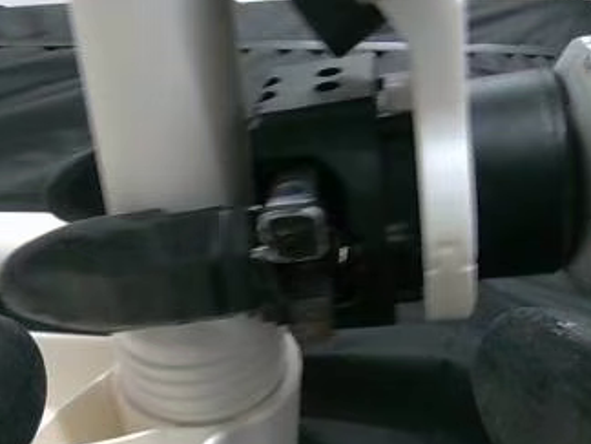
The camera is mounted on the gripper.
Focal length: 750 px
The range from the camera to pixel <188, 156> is seventeen centimetres.
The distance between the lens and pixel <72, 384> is twenty-two centimetres.
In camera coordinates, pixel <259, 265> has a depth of sixteen centimetres.
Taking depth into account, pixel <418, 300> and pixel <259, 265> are four centimetres apart.
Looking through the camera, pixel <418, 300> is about seventeen centimetres away.
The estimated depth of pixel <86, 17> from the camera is seventeen centimetres.
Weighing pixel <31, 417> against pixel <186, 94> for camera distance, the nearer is pixel <31, 417>.
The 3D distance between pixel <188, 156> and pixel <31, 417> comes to nine centimetres.
